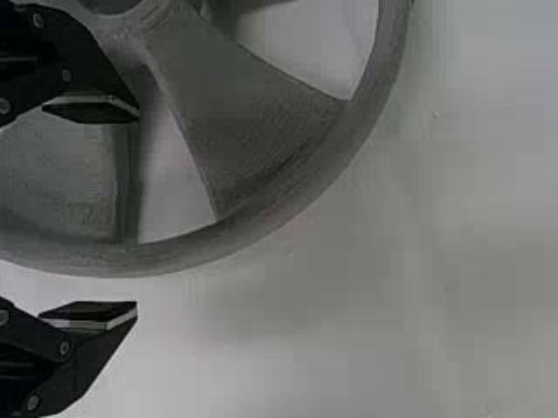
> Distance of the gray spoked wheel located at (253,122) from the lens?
20.7 cm
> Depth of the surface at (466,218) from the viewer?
20.8 cm
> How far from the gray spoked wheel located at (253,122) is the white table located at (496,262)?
15.7 cm
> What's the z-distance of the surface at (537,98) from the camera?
20.7 cm
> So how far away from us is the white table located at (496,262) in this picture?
20.5 cm
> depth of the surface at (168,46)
20.1 cm
